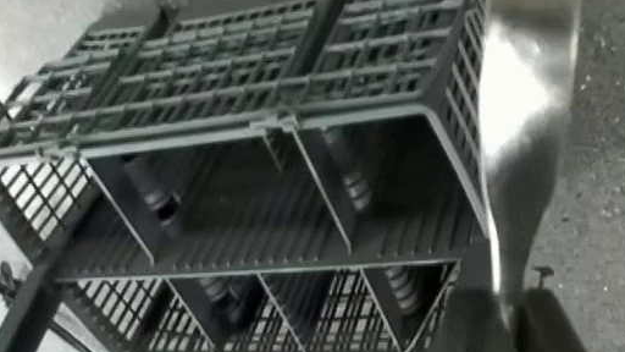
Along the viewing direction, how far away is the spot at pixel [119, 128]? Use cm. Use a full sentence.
The spot at pixel [119, 128] lies at roughly 37 centimeters from the camera.
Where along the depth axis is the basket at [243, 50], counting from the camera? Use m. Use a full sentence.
The z-distance from the camera to the basket at [243, 50] is 0.38 meters.
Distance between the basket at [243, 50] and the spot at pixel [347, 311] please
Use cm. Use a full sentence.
The 3D distance between the basket at [243, 50] and the spot at pixel [347, 311] comes to 14 centimeters.
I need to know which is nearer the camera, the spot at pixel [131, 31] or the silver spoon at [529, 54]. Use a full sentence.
Looking at the spot at pixel [131, 31] and the silver spoon at [529, 54], the camera sits closer to the silver spoon at [529, 54].
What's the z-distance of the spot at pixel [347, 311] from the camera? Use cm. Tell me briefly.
The depth of the spot at pixel [347, 311] is 43 centimeters.
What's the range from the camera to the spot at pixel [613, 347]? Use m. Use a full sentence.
Measured from the camera, the spot at pixel [613, 347] is 0.53 meters away.
